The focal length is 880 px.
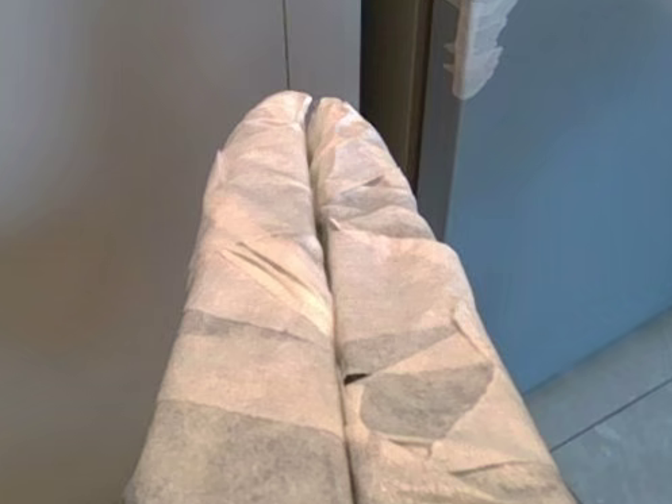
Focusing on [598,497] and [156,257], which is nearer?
[156,257]

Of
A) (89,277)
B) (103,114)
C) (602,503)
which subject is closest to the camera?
(103,114)

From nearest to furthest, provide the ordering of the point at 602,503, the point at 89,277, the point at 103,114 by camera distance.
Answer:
the point at 103,114 → the point at 89,277 → the point at 602,503

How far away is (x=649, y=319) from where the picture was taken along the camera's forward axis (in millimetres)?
1261

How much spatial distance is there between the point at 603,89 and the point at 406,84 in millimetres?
172

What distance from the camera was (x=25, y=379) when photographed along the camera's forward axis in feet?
2.505

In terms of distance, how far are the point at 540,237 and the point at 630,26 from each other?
24.0 cm

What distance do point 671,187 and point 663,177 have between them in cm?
3.5

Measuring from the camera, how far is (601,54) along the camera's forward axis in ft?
2.441

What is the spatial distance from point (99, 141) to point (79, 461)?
41.1cm

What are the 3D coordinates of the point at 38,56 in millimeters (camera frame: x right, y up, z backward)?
(-193, 126, -545)

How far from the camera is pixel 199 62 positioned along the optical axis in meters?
0.625

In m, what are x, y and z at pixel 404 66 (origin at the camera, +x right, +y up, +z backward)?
(0.053, 0.154, -0.737)

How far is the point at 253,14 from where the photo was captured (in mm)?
623

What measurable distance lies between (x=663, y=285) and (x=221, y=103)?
742 mm

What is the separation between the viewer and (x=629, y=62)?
778 millimetres

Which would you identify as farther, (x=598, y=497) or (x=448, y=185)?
(x=598, y=497)

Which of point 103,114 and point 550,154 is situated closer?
point 103,114

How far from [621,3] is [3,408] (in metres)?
0.618

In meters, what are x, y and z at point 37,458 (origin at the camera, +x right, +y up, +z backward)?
(-0.294, -0.200, -0.857)

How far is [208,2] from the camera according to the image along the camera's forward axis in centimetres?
59.3

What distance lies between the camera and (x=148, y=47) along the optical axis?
0.590m

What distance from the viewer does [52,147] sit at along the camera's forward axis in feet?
1.978
